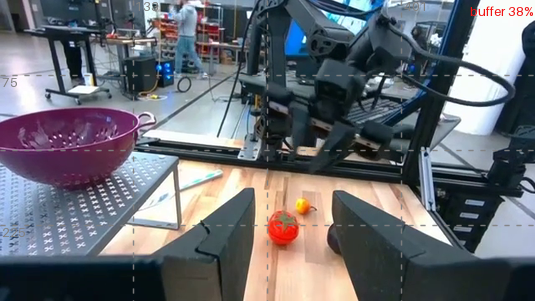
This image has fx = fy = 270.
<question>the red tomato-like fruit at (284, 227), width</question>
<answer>Approx. 2.1 in.</answer>
